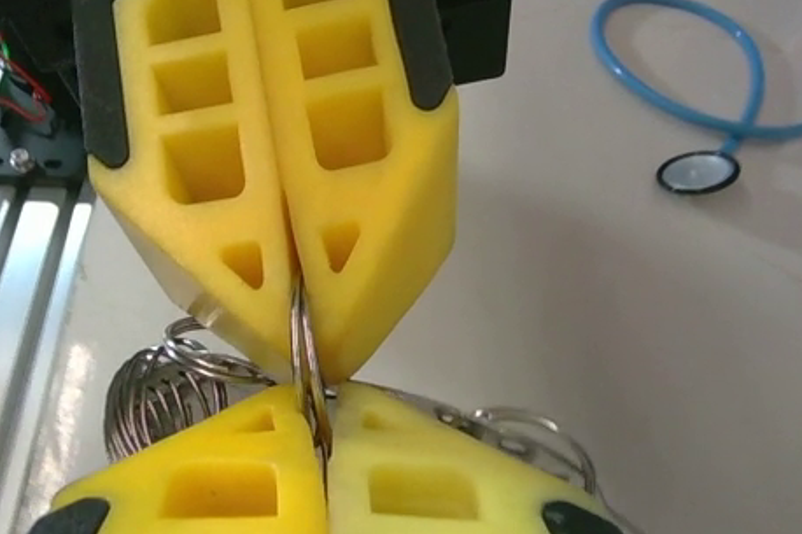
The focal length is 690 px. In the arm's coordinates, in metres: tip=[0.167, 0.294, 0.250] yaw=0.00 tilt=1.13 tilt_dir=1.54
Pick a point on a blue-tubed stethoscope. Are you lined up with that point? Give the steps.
Blue-tubed stethoscope: at (697, 172)
Where the gripper would land if lowered vertically: (325, 422)
Gap right in the image ≈ 0.242 m
Gap up in the image ≈ 0.231 m
Image right, in the arm's axes = (cos(yaw), sin(yaw)) = (cos(0.00), sin(0.00)) = (1.000, 0.000)
Image up, in the arm's axes = (-sin(yaw), cos(yaw)) = (0.000, 1.000)
Move = gap right × image right + gap up × image up = 0.242 × (1.000, 0.000) + 0.231 × (0.000, 1.000) = (0.242, 0.231) m
New position = tip + move = (0.167, 0.294) + (0.242, 0.231) = (0.409, 0.525) m
Distance to move = √(0.242² + 0.231²) = 0.335 m
Lined up (within 0.02 m)? 0.335 ≥ 0.02, so no
